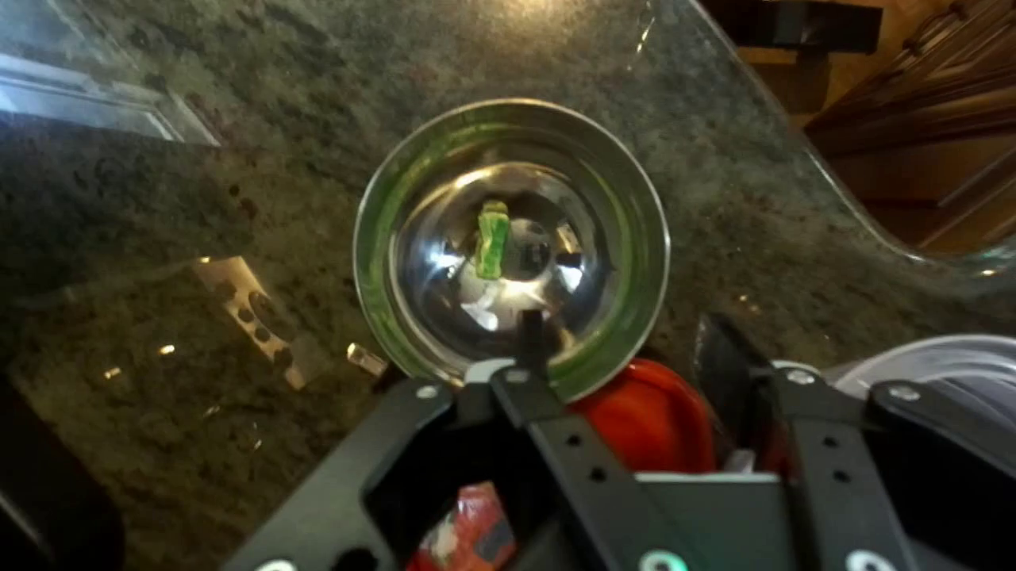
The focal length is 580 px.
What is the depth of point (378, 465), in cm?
9.6
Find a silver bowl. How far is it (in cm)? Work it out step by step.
Location: (634, 239)
Endpoints: (355, 217), (668, 270)
Size in the image = √((668 - 355)² + (270 - 217)²) = 317 px
Actual size ≈ 12.1 cm
Distance from the camera = focal length × actual size / size in the image = 580 × 12.1 / 317 = 22.1 cm
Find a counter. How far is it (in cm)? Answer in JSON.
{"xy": [294, 103], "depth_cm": 28.1}
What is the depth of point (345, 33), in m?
0.274
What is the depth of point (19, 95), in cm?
29.5
